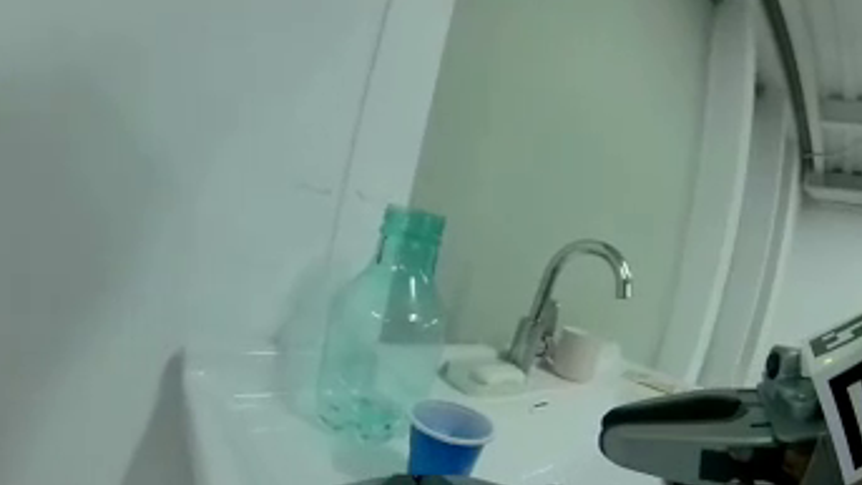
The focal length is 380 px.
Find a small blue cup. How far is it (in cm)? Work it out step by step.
Position in the image: (431, 453)
Endpoints: (411, 436), (489, 441)
Size in pixels = sqrt((489 - 411)^2 + (441 - 436)^2) = 78 px
Physical size ≈ 6.1 cm
Distance from the camera = focal length * physical size / size in pixels = 380 * 6.1 / 78 = 29.7 cm
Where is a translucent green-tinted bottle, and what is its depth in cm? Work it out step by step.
Position in the image: (388, 317)
Endpoints: (329, 315), (443, 334)
Size in pixels = sqrt((443 - 329)^2 + (334 - 315)^2) = 116 px
Physical size ≈ 12.1 cm
Distance from the camera = focal length * physical size / size in pixels = 380 * 12.1 / 116 = 39.6 cm
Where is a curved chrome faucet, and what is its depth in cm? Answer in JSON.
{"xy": [539, 327], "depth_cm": 62.8}
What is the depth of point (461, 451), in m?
0.281
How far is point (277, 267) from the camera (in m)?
0.432
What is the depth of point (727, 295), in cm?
220.2
